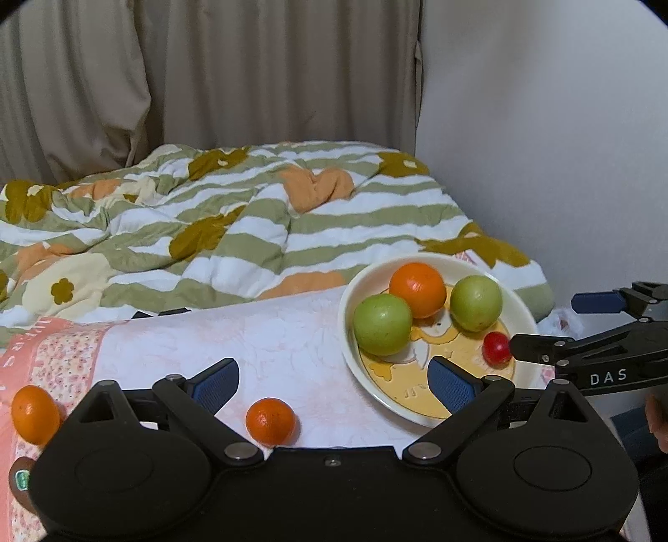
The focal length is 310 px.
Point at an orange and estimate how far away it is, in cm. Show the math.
Pixel: (416, 283)
Edge pixels: (399, 268), (440, 309)
Apparent size = sqrt((440 - 399)^2 + (309 - 268)^2) = 58 px
Real size: about 5.6 cm
Distance = focal length * real size / apparent size = 310 * 5.6 / 58 = 29.9 cm
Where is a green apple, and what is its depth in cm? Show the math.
Pixel: (383, 319)
Edge pixels: (382, 293), (382, 355)
Apparent size = 355 - 293 = 62 px
Real size: about 5.2 cm
Distance = focal length * real size / apparent size = 310 * 5.2 / 62 = 26.0 cm
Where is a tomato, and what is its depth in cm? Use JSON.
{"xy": [497, 354], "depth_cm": 25.5}
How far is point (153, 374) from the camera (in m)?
0.251
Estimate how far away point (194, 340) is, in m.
0.281
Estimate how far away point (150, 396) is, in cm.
8.8
